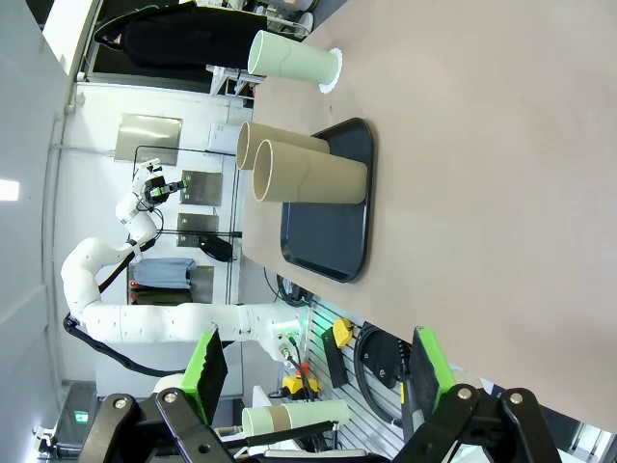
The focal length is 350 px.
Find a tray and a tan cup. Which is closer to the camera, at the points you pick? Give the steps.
Tray: pixel (324, 236), depth ≈ 63.5 cm
Tan cup: pixel (290, 174), depth ≈ 44.6 cm
Compare the depths: 44.6 < 63.5
Answer: tan cup
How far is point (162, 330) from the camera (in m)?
0.88
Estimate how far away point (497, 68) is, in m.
0.30
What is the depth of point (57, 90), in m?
2.96
